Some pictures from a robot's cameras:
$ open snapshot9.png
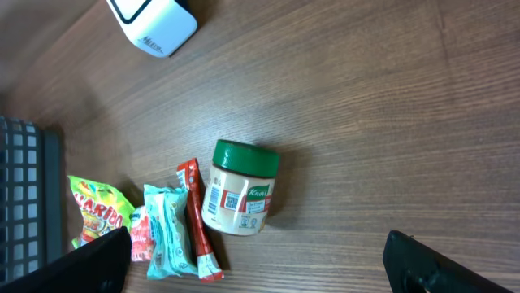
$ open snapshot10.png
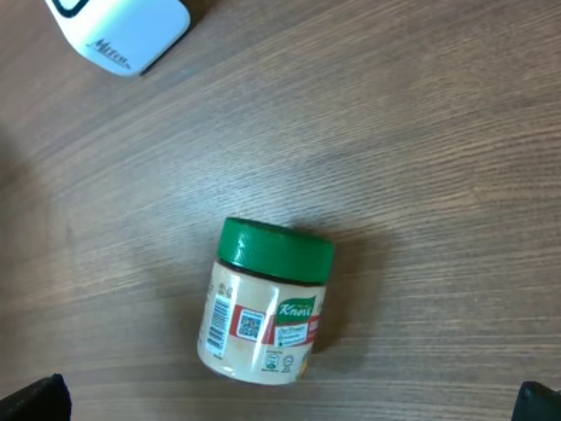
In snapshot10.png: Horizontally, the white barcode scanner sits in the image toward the left.
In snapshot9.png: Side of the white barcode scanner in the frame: left.
